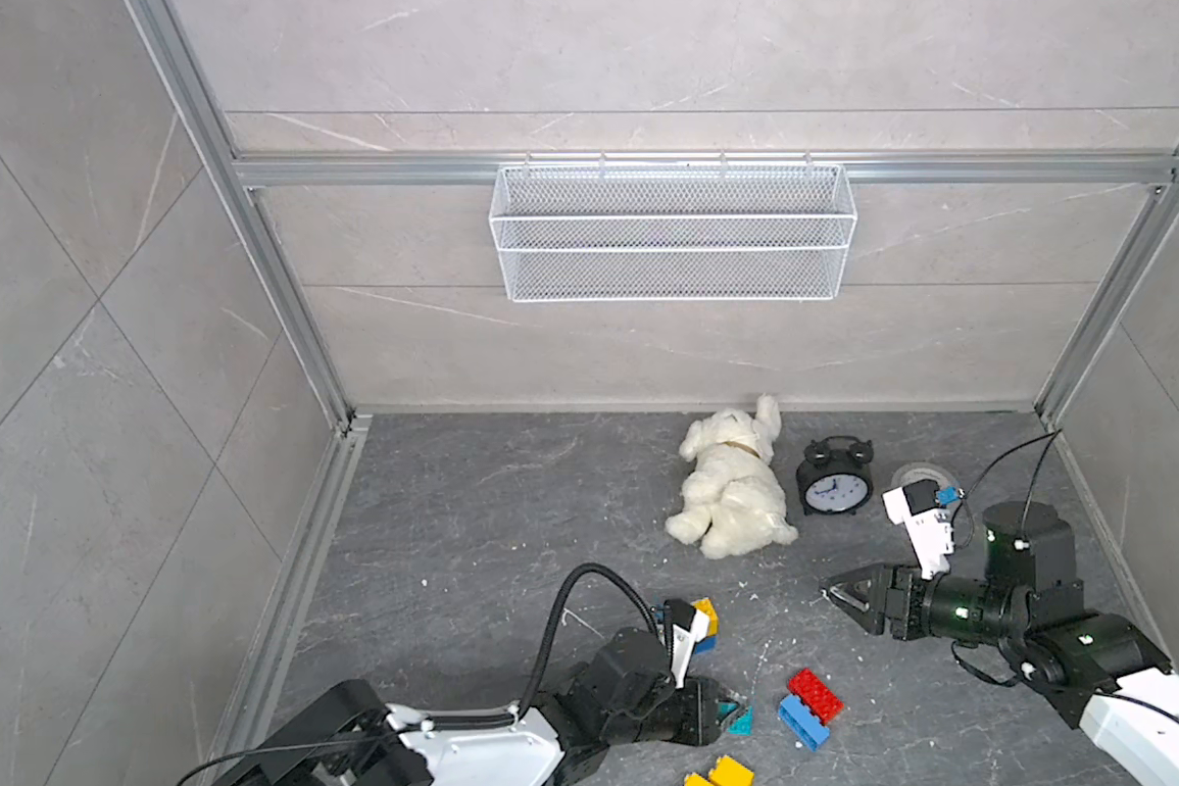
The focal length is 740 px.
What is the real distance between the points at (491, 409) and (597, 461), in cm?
22.6
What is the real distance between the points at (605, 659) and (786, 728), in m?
0.33
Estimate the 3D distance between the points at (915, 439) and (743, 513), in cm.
38.0
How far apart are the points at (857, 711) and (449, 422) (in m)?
0.76
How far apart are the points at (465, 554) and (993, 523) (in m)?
0.71
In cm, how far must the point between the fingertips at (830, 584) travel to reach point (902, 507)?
11.2
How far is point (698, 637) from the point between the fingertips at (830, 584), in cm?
15.3
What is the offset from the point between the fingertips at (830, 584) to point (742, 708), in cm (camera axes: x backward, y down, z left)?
-5.8, 14.6, 8.3
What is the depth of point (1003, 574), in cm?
61.5
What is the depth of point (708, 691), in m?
0.75
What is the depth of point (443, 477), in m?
1.15
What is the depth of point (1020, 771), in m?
0.86
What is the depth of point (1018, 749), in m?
0.88
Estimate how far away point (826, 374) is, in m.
1.22
